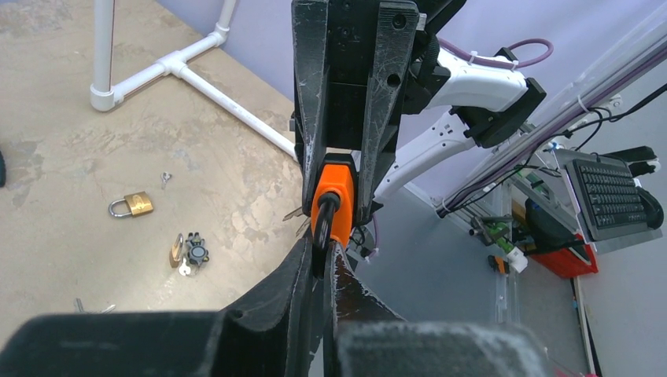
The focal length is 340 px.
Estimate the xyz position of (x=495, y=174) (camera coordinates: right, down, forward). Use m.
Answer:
(0.382, -0.041, 0.819)

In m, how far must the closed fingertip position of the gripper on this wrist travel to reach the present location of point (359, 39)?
0.131

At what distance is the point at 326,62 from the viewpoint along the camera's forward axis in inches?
7.87

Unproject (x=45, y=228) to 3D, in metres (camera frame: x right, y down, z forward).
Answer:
(-0.405, 0.051, 0.461)

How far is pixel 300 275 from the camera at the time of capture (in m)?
0.102

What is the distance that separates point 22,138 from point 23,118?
0.135ft

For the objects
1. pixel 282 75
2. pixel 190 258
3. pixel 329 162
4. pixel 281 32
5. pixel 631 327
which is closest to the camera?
pixel 329 162

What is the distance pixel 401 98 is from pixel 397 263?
1.961 feet

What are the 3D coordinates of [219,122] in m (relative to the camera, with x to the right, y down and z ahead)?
(-0.256, -0.150, 0.727)

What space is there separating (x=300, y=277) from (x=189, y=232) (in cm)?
52.1

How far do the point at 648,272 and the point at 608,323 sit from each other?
1.466ft

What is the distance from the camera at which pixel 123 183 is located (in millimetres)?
550

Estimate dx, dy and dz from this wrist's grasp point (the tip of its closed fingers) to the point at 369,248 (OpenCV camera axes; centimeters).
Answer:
(6.9, 9.1, 53.4)

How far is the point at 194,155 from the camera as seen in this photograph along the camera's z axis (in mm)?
649

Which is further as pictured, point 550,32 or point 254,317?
point 550,32

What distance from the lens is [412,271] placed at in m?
0.765

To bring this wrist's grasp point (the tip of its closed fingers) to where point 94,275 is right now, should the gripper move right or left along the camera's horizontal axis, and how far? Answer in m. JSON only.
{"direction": "left", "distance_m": 0.328}

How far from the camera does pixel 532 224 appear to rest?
175.0 centimetres

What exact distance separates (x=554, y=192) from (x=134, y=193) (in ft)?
4.565

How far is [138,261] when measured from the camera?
19.61 inches

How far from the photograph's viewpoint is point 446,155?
22.07 inches

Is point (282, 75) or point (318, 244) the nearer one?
point (318, 244)

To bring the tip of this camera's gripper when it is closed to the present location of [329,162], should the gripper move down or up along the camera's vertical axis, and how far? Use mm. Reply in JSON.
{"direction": "up", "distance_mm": 40}

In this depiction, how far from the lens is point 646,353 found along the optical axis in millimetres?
2111

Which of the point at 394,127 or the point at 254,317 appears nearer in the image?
the point at 254,317

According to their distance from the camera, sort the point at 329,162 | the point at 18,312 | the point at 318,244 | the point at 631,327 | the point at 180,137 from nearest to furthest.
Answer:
the point at 318,244 → the point at 329,162 → the point at 18,312 → the point at 180,137 → the point at 631,327

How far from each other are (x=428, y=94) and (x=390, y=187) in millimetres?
273
